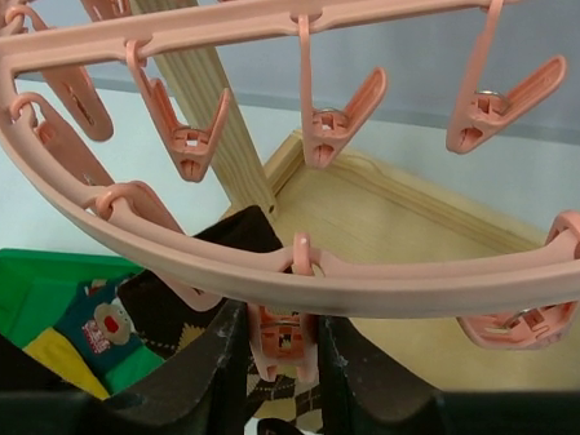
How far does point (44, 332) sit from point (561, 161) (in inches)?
24.80

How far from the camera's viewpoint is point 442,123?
0.657 metres

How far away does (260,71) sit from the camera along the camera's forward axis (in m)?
0.713

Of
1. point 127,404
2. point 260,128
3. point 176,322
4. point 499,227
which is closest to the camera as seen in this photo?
point 127,404

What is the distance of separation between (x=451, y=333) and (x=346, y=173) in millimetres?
223

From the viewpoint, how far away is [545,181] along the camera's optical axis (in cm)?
58.2

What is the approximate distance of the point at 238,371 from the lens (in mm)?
111

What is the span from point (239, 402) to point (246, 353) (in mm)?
15

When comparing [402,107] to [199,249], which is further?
[402,107]

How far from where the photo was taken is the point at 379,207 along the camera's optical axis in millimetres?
597

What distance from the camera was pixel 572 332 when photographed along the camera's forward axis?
19.09 inches

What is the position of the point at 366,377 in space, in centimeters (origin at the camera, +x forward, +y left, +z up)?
(8.5, -1.3, -2.7)

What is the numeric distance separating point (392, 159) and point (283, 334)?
52.6 centimetres

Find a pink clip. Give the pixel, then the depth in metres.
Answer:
(288, 336), 0.137 metres

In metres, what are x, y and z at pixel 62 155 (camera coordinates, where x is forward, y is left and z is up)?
(0.166, 0.075, 0.020)

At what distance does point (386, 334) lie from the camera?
51.9 centimetres

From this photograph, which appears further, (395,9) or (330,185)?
(330,185)

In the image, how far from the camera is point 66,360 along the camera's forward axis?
1.796ft
